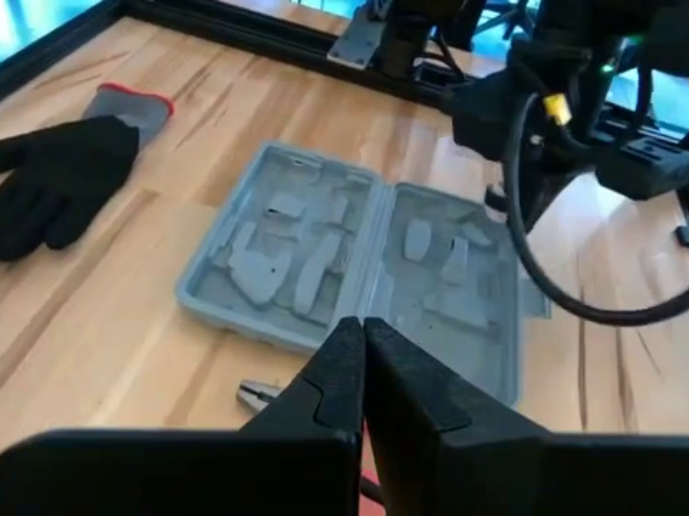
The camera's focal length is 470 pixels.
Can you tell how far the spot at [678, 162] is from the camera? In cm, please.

29.1 centimeters

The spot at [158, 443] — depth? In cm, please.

3.3 centimeters

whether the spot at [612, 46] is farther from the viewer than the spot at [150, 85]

no

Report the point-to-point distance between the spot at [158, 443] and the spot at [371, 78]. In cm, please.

59.7 centimeters

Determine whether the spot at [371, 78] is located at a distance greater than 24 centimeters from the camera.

yes

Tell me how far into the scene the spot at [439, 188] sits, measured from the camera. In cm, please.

49.3 centimeters

